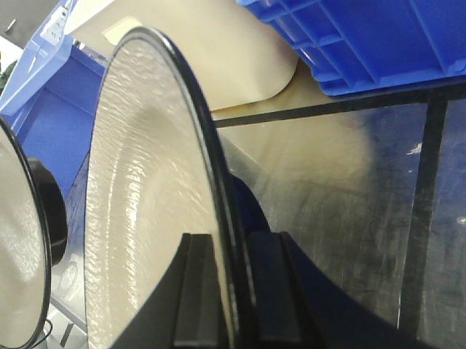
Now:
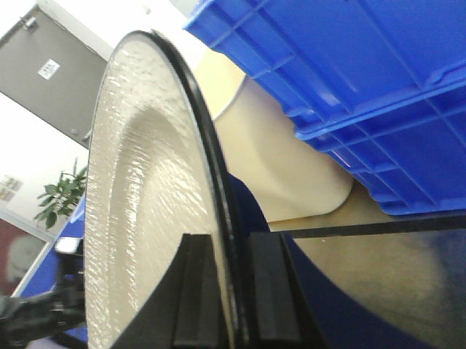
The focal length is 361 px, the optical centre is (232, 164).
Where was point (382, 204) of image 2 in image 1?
[323, 84]
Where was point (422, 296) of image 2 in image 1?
[352, 170]
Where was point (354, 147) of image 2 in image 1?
[300, 15]
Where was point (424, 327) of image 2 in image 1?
[351, 197]
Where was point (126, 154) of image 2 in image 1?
moved
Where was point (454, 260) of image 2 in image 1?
[386, 135]
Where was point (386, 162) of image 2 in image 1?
[331, 33]
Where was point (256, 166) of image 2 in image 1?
[194, 42]
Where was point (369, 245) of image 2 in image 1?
[307, 127]
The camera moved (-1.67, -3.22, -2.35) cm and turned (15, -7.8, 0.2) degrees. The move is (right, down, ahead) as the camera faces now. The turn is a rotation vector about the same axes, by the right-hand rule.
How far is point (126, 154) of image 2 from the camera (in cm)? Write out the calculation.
Match in image 1: it moved, so can't triangulate
Depth ~ 22.3 cm
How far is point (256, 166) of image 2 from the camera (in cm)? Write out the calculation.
Match in image 1: (194, 42)
Lens distortion: small
With the camera's turn undone = (194, 42) rotated by (-15, 7.8, -0.2) degrees = (244, 141)
Disparity in y = 141 - 166 = -25 px
Pixels from centre = 141 - 164 = -23 px
Depth = (focal length * move down - pixels from centre * move ahead) / disparity = (361 * (-3.22) - (-23) * (-2.35)) / (-25) = (-1162.42 - 54.05) / (-25) = -1216.47 / (-25) = 48.7 cm
